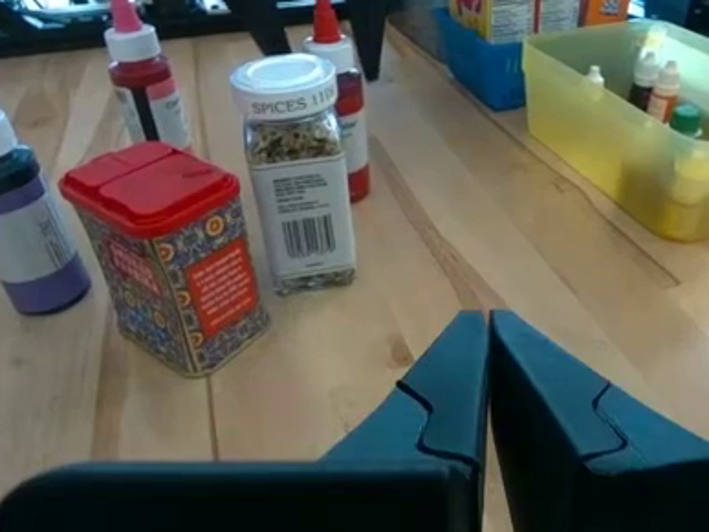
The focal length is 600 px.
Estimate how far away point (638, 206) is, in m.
0.349
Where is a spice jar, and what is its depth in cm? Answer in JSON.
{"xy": [284, 85], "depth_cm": 24.2}
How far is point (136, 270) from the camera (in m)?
0.233
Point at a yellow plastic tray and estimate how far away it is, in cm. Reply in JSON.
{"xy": [695, 188], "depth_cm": 31.3}
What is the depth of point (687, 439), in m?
0.063
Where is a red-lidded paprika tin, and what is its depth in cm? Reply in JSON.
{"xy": [154, 197], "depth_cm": 22.2}
